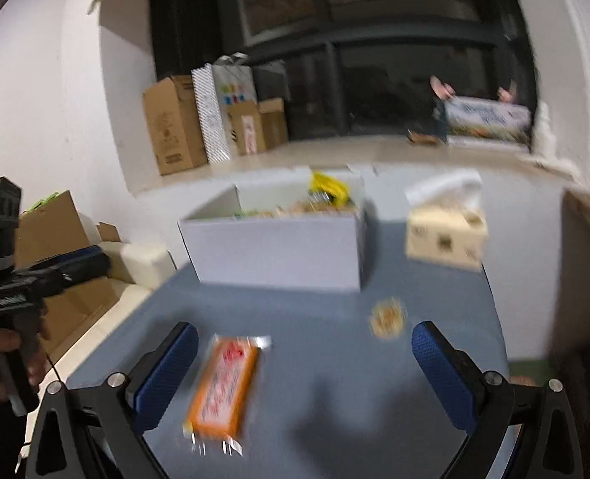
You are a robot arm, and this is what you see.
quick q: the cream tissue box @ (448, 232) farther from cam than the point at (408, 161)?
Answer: nope
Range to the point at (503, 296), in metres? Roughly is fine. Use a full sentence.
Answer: From the viewpoint of this photo, the point at (503, 296) is 0.49 m away.
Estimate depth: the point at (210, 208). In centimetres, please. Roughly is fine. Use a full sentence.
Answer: Relative to the camera, the point at (210, 208) sits at a depth of 47 cm.
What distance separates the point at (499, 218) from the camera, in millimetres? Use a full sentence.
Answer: The camera sees the point at (499, 218) at a depth of 422 mm.
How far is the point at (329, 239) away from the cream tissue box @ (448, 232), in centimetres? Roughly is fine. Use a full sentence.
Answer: The point at (329, 239) and the cream tissue box @ (448, 232) sit about 19 cm from each other.
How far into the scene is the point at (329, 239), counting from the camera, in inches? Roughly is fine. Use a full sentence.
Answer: The distance between the lens and the point at (329, 239) is 13 in.
